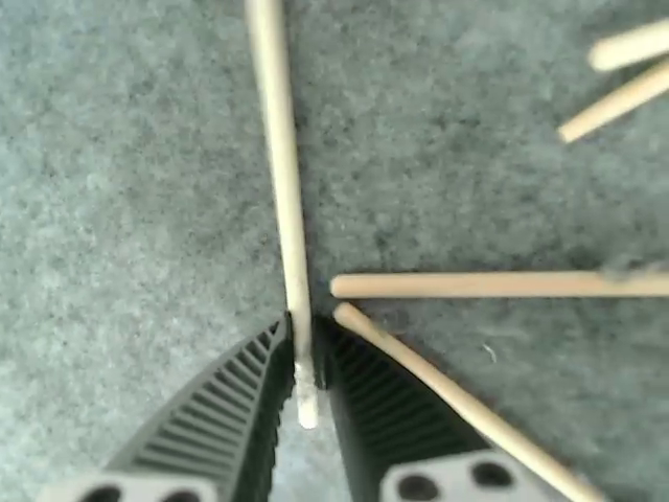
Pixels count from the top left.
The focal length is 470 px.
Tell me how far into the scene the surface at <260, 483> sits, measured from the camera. Approximately 8.5 cm.
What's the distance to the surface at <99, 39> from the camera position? Around 10.1 cm.
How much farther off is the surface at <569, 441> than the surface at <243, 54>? Roughly 2.1 cm farther from the camera.
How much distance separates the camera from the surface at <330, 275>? 11.4 cm.
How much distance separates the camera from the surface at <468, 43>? Close to 9.4 cm.
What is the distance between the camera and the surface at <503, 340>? Depth: 11.4 cm.
